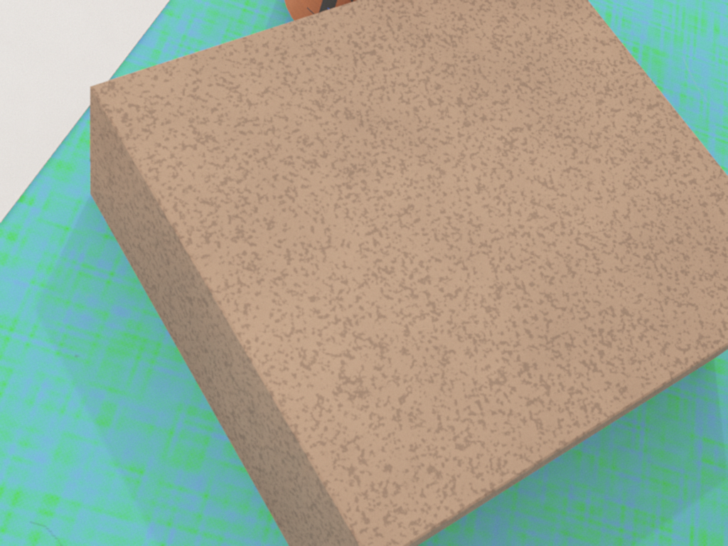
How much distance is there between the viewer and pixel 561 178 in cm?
39.0

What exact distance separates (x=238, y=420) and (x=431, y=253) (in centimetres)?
9.5

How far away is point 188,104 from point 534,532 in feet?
0.72

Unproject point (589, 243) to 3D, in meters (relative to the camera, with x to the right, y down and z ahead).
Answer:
(0.087, -0.011, 0.378)

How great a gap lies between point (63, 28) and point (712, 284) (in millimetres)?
311

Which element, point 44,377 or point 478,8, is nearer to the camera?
point 44,377

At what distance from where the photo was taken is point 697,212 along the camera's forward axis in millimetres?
399

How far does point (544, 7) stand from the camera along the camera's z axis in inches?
16.97

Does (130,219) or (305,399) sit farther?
(130,219)

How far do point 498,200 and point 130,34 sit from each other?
0.669 ft

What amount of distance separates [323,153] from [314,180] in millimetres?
13

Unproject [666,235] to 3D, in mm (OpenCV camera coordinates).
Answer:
(121, -15, 389)

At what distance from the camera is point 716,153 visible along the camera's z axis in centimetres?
52.4

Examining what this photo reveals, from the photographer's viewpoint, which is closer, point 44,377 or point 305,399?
point 305,399

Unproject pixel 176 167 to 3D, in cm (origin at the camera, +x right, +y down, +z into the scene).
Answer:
(-6.7, -3.8, 34.9)

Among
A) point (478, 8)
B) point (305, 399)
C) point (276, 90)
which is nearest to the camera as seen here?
point (305, 399)

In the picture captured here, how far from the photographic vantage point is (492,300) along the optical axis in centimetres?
35.6

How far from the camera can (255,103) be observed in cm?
37.0

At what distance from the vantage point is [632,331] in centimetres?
36.5

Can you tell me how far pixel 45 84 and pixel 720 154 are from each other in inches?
13.61

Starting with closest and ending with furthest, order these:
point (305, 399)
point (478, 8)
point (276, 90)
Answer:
point (305, 399)
point (276, 90)
point (478, 8)

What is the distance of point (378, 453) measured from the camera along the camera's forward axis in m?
0.32

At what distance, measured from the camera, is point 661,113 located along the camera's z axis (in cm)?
41.9
